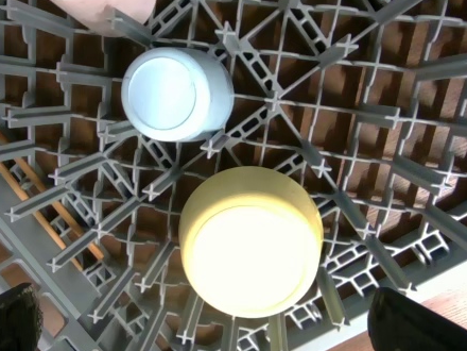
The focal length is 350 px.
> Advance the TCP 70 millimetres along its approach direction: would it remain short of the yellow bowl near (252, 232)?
Yes
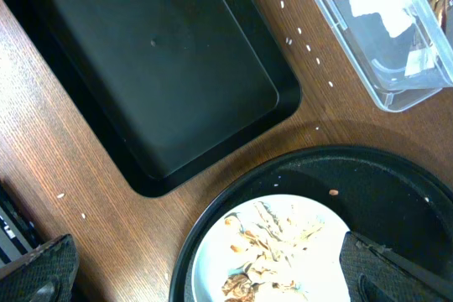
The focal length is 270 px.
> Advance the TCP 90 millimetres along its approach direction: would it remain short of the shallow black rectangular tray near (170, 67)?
Yes
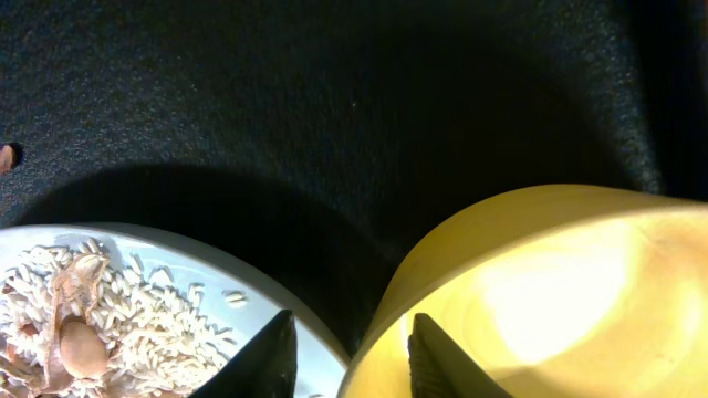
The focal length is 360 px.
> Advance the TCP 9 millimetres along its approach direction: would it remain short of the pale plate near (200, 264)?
Yes
